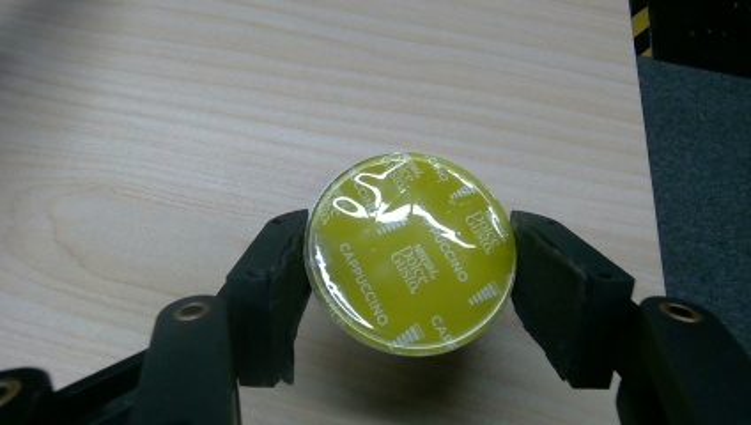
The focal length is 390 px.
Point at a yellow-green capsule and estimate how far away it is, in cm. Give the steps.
Pixel: (408, 239)
Edge pixels: (336, 179), (485, 328)
Span in pixels = √((485 − 336)² + (328 − 179)²) = 211 px
Actual span ≈ 4.4 cm
Distance from the camera = focal length × actual span / span in pixels = 390 × 4.4 / 211 = 8.1 cm
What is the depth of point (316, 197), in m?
0.141
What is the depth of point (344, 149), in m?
0.150
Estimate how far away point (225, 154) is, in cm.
14.8
